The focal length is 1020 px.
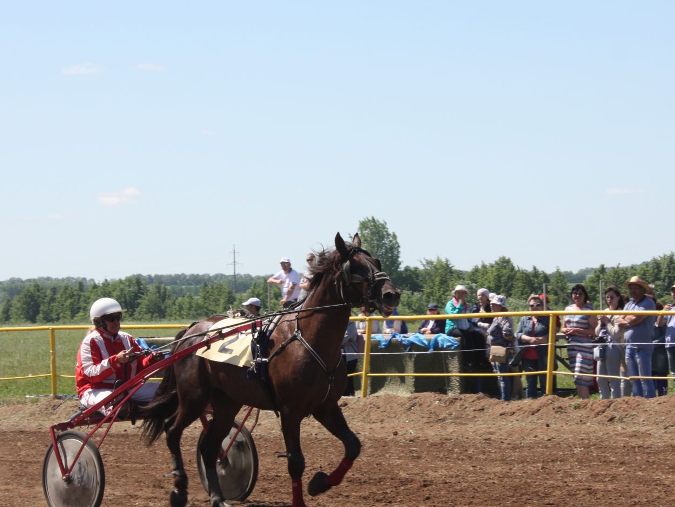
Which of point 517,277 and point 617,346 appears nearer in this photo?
point 617,346

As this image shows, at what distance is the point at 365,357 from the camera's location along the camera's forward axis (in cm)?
1561

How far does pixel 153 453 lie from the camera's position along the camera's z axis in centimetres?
1216

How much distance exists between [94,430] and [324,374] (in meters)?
2.01

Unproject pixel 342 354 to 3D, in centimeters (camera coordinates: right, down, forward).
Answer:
(4, 78, 792)

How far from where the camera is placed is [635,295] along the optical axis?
1390 centimetres

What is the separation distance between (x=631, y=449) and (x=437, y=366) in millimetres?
5078

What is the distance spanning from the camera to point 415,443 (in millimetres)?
12116

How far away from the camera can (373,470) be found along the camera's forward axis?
10396 millimetres

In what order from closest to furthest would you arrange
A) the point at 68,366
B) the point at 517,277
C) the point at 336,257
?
the point at 336,257, the point at 68,366, the point at 517,277

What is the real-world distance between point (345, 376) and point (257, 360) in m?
0.71

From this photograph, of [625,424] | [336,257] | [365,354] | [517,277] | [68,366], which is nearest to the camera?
[336,257]

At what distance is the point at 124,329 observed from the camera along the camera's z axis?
17379 mm

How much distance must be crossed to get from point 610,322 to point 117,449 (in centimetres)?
680

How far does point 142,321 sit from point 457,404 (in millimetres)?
48075

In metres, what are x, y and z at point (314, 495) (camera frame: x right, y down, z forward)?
(-0.18, 1.93, 8.11)

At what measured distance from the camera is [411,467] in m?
10.5

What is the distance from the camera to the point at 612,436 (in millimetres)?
11804

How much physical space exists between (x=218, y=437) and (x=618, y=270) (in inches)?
2415

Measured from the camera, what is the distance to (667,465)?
9.81 meters

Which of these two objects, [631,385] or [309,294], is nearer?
[309,294]

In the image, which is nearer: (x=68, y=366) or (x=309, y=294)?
(x=309, y=294)

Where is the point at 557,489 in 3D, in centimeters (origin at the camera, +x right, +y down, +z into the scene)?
(192, 207, 888)
